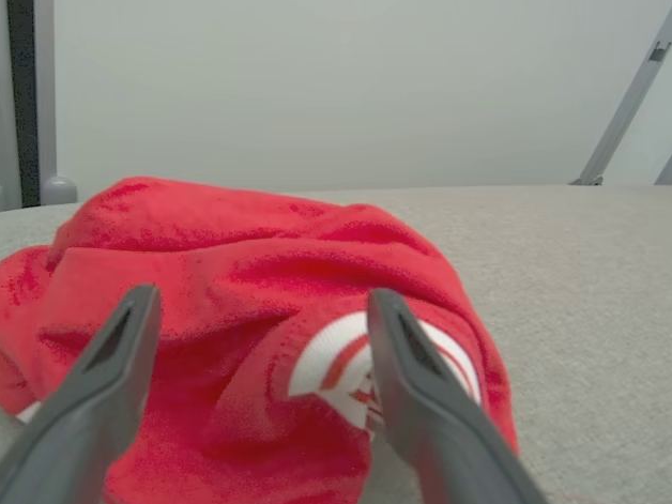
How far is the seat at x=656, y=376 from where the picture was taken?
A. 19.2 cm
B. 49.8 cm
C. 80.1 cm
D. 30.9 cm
D. 30.9 cm
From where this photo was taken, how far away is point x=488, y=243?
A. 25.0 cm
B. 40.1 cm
B. 40.1 cm
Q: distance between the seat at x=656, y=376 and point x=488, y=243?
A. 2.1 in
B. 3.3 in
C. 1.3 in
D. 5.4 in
D. 5.4 in
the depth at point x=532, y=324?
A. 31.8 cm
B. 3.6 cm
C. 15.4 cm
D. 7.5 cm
A. 31.8 cm
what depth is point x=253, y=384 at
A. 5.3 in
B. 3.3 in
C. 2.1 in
A. 5.3 in
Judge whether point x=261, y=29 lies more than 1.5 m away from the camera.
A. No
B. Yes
A. No
